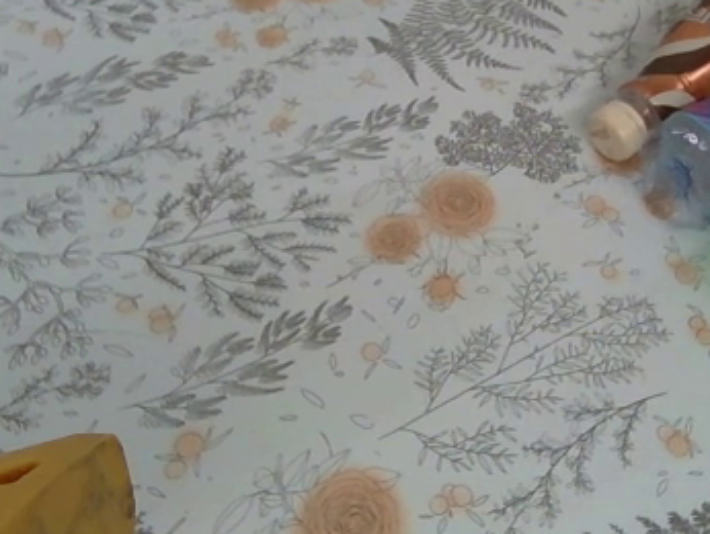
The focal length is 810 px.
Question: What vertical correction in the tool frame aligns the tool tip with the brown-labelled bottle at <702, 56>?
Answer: It's 6.9 centimeters down in the gripper's frame.

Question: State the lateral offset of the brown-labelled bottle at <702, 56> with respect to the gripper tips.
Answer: Something like 13.9 centimeters right.

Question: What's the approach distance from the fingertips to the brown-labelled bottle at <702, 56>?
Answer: Still 38.3 centimeters.

